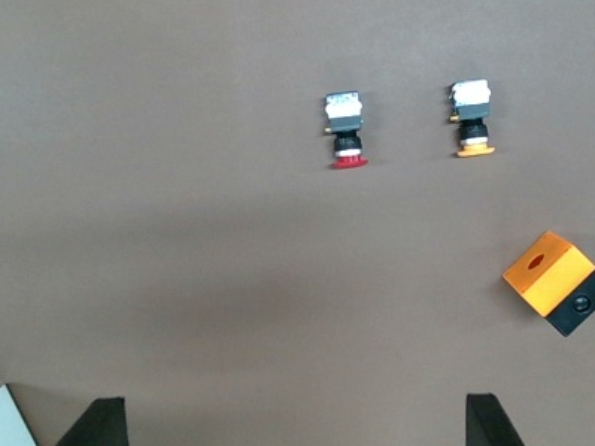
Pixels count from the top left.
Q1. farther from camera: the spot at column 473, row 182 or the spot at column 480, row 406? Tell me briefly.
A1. It's the spot at column 473, row 182.

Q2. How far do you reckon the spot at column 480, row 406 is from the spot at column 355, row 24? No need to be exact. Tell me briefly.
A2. Around 51 centimetres.

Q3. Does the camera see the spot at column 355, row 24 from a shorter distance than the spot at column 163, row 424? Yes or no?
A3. Yes

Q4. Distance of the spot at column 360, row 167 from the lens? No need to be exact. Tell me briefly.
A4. I'd estimate 62 centimetres.

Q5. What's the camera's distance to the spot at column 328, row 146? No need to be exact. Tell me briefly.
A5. Approximately 62 centimetres.

